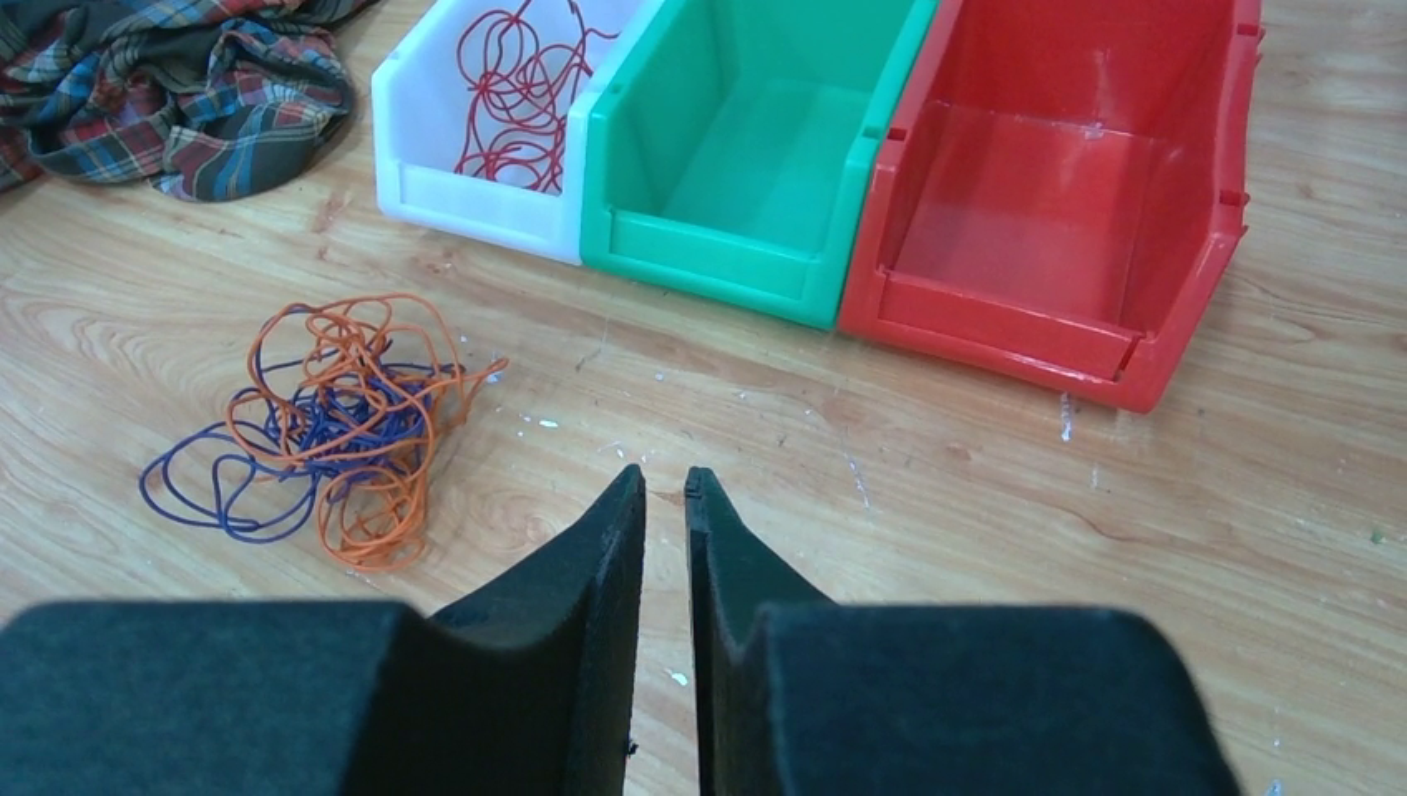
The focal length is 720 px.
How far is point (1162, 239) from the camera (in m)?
0.280
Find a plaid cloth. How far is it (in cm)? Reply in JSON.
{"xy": [183, 92], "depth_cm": 43.6}
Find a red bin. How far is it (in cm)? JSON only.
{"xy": [1052, 231], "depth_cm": 33.1}
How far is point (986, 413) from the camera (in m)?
0.295
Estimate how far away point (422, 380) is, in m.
0.313
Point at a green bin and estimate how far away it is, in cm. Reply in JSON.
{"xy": [740, 116], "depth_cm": 39.6}
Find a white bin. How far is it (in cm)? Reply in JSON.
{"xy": [525, 219], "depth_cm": 33.4}
